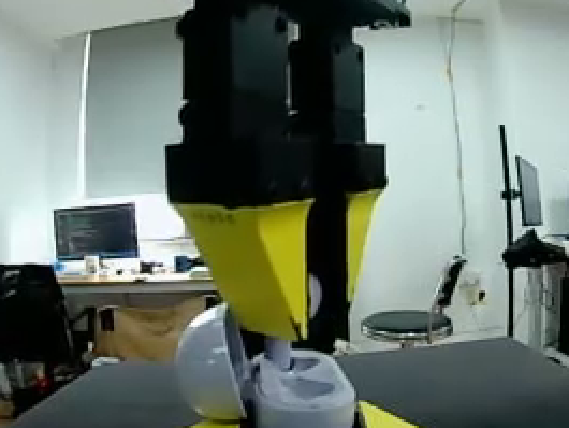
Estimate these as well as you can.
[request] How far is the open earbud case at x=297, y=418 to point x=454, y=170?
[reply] Roughly 3.07 m in a straight line.
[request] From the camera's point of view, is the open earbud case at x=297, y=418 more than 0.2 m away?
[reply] No.
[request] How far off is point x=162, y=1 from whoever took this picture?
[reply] Close to 2.72 m.
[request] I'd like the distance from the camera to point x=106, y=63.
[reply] It's about 3.05 m away.
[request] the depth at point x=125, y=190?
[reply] I'd estimate 3.00 m.
